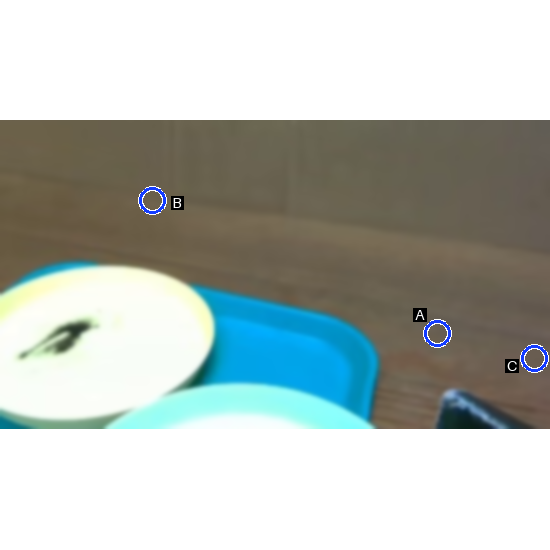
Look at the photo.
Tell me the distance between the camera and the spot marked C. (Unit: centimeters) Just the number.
43.8
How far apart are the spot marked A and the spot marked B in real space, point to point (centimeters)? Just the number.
37.2
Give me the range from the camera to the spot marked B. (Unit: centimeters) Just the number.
66.2
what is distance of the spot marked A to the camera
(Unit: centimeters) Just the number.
45.5
